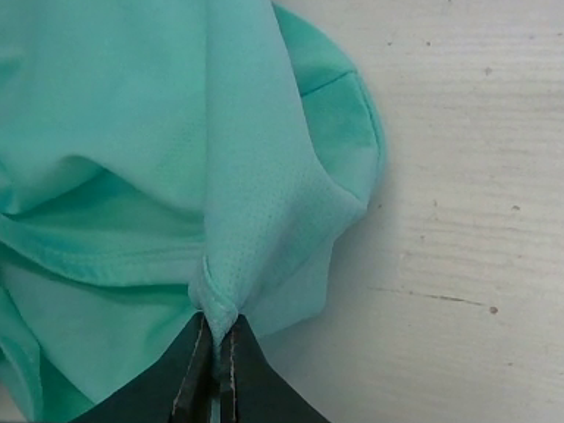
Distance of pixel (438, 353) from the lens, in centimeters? 19.5
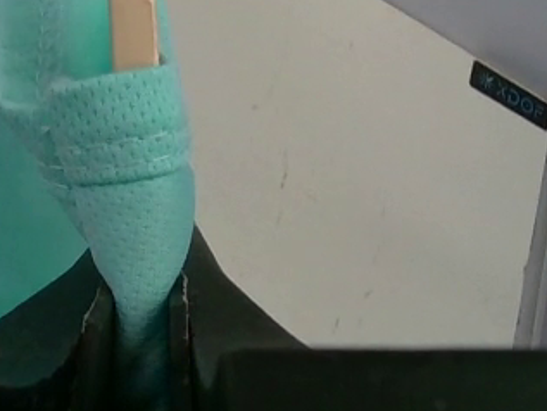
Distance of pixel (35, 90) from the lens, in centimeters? 10.1
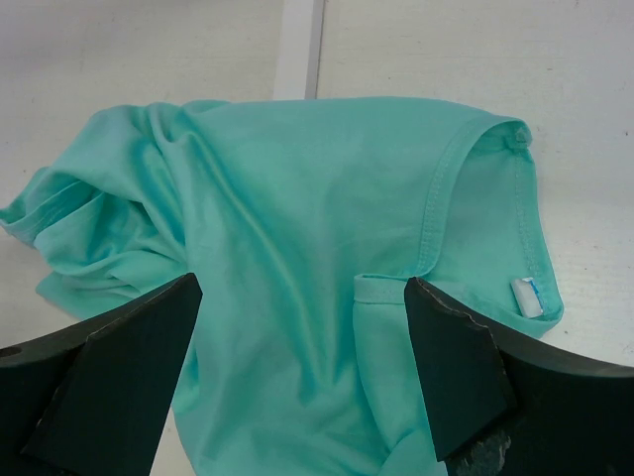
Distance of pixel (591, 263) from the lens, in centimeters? 24.6
